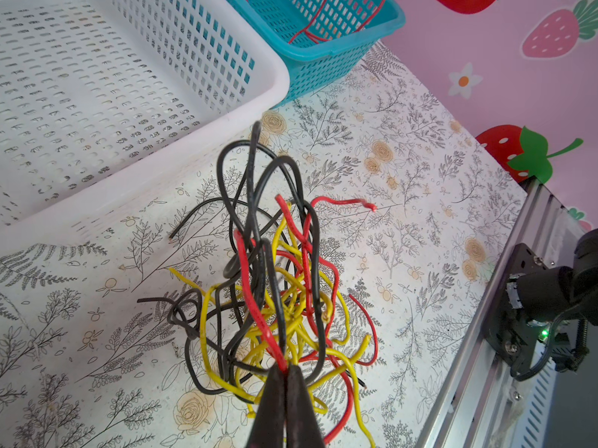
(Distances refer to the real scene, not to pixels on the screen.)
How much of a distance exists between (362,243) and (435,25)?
497 millimetres

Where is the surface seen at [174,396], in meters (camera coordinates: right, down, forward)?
(-0.103, 0.132, 0.196)

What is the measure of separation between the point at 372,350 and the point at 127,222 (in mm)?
281

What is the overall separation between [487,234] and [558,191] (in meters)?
0.267

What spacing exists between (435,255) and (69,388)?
0.420 meters

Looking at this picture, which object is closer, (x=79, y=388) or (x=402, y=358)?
(x=79, y=388)

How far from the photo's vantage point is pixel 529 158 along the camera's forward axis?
0.554 metres

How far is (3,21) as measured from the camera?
264mm

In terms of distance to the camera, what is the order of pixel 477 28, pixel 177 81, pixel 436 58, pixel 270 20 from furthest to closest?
pixel 436 58, pixel 477 28, pixel 270 20, pixel 177 81

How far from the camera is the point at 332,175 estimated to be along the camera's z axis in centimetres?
35.6

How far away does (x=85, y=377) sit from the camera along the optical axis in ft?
0.591

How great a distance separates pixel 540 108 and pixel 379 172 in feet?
1.223

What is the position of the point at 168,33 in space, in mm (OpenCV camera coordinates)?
(-149, -201, 286)

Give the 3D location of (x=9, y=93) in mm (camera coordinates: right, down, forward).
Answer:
(-285, -120, 238)

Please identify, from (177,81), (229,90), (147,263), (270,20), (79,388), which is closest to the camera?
(79,388)

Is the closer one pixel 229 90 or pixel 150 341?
pixel 150 341

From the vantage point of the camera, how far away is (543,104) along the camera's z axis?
0.503 m

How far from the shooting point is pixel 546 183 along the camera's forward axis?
1.826 feet

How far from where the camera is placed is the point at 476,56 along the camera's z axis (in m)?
0.529

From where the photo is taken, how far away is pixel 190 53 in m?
0.280

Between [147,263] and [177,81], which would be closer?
[147,263]

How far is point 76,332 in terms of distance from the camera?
7.43 inches

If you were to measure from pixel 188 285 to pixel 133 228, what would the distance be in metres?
0.075
